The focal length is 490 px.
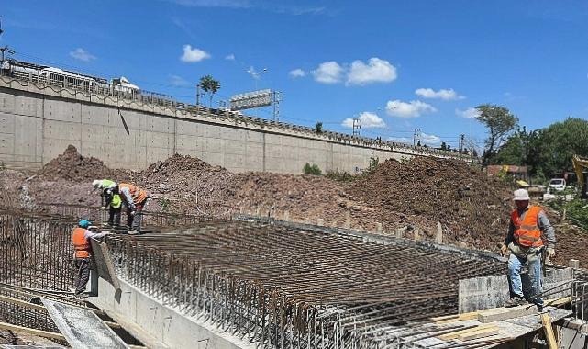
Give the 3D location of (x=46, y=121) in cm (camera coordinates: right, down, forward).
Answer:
(-1449, -309, 2842)

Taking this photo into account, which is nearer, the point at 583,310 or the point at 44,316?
the point at 583,310

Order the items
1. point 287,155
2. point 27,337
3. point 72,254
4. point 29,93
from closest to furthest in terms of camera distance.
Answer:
point 27,337
point 72,254
point 29,93
point 287,155

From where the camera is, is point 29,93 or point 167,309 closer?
point 167,309

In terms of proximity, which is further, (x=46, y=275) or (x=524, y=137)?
(x=524, y=137)

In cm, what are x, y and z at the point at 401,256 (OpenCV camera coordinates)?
(210, 160, 948)

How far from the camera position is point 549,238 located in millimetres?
5957

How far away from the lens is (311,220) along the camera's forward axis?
1889 cm

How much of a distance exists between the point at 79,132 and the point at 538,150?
63.9m

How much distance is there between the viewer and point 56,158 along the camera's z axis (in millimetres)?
27344

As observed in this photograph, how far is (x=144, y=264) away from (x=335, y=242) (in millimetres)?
4204

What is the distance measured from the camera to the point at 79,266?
9.95 meters

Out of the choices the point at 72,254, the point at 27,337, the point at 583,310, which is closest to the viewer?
the point at 583,310

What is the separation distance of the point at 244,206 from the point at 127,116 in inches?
621

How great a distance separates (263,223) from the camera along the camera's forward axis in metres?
14.5

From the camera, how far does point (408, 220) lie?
18.5 m

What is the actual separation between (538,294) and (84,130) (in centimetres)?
2944

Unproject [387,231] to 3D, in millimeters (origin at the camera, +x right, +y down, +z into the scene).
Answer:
(3372, 2066, 17500)

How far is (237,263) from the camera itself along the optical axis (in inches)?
325

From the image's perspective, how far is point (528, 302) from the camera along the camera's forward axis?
6.33 m

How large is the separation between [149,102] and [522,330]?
33691mm

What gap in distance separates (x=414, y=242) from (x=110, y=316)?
253 inches

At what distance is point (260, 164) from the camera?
4459 centimetres
